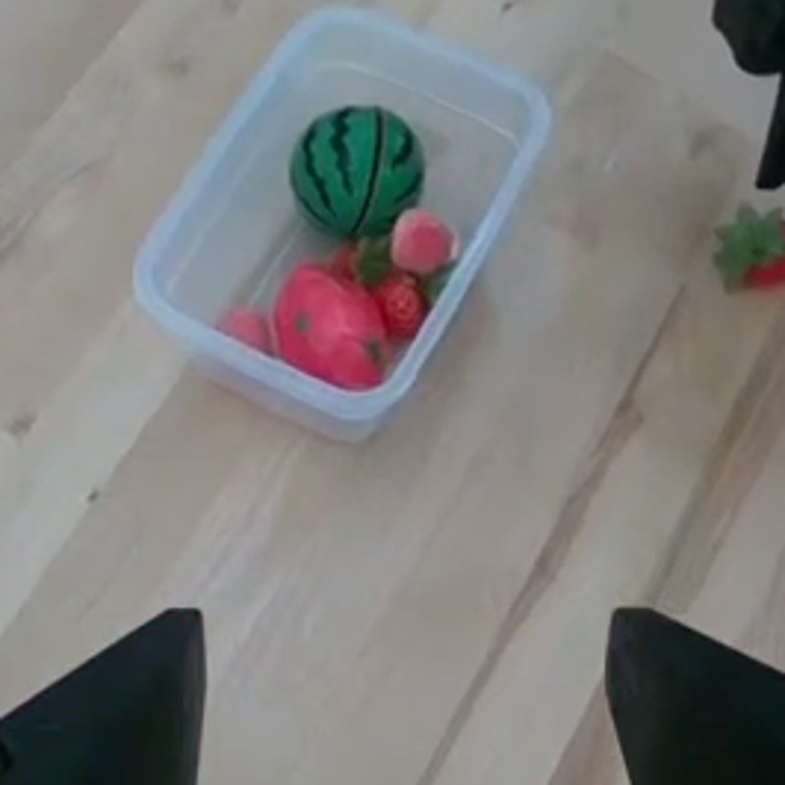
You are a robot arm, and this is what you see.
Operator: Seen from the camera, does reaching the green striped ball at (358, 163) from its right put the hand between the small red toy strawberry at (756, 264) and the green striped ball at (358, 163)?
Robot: yes
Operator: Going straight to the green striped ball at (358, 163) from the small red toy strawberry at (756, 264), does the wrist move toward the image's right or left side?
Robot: left
